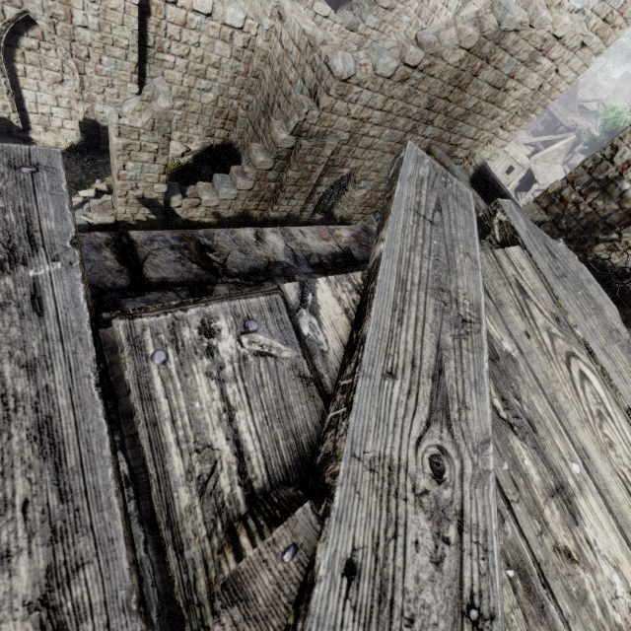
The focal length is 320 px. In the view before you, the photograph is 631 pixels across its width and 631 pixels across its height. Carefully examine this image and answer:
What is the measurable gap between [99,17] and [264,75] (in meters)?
5.43

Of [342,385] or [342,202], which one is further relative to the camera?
[342,202]

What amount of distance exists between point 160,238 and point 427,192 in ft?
4.95

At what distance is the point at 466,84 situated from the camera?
37.0 ft

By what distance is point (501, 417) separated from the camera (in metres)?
1.40

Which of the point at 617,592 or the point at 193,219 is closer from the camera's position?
the point at 617,592

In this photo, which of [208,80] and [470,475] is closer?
[470,475]

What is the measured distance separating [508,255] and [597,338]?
2.47 ft

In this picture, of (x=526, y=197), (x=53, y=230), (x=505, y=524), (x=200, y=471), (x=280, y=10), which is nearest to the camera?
(x=200, y=471)

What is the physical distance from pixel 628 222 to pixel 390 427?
1049cm

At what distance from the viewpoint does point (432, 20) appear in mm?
16219

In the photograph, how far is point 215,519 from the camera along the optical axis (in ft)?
2.72

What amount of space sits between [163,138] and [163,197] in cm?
205

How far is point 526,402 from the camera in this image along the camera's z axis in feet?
4.94

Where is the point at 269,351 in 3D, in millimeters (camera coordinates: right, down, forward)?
(-156, 123, 1076)

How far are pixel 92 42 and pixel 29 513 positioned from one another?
1459cm

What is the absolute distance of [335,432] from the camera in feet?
3.13

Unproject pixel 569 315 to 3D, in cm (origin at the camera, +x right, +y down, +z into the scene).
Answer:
(158, 0, 196)

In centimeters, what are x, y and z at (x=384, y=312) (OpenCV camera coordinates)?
(26, -1, 119)

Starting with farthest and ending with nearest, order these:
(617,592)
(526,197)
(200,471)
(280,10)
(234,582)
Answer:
(526,197), (280,10), (617,592), (200,471), (234,582)

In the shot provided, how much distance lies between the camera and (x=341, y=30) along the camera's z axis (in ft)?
55.0

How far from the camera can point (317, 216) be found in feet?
50.0

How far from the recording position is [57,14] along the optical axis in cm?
945
